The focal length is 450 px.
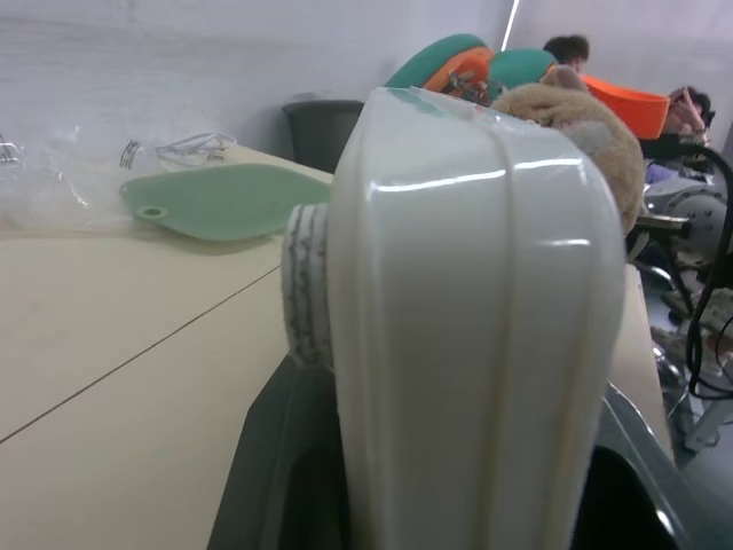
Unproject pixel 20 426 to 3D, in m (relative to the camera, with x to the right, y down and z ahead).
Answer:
(-0.216, 0.094, 0.279)

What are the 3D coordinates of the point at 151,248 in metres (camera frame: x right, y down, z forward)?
(-0.230, -0.031, 0.483)

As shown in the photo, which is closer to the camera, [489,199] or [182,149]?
[489,199]

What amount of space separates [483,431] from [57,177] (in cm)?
60.7

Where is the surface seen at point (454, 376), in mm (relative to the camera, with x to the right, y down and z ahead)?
(12, 13, 60)

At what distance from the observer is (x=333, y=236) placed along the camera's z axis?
62mm

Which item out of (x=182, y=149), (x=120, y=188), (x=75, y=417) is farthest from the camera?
(x=182, y=149)

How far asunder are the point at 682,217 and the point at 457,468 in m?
0.351

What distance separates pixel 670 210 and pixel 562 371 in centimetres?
34.5

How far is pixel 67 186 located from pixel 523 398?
0.597 m

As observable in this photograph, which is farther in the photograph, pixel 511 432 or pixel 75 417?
pixel 75 417

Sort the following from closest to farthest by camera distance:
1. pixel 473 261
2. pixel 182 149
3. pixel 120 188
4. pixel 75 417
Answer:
pixel 473 261
pixel 75 417
pixel 120 188
pixel 182 149

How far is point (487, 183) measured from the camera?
0.198ft

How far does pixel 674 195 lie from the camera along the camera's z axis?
1.100 ft

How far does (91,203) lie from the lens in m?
0.513

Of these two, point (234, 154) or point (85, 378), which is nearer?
point (85, 378)

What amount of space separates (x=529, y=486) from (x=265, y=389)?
4.2 centimetres

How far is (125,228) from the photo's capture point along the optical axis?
50.4 cm

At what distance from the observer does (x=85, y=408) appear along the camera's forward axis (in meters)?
0.299

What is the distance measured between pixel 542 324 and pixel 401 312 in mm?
18

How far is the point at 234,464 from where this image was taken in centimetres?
6.2

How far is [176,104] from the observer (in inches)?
32.34

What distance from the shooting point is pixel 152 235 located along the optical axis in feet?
1.650
